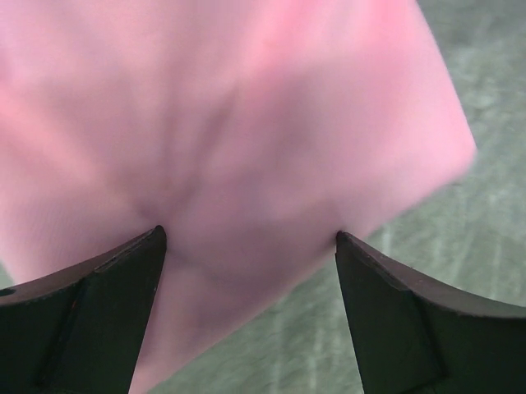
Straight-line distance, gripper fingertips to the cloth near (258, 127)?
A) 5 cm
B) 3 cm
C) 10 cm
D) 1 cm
A) 5 cm
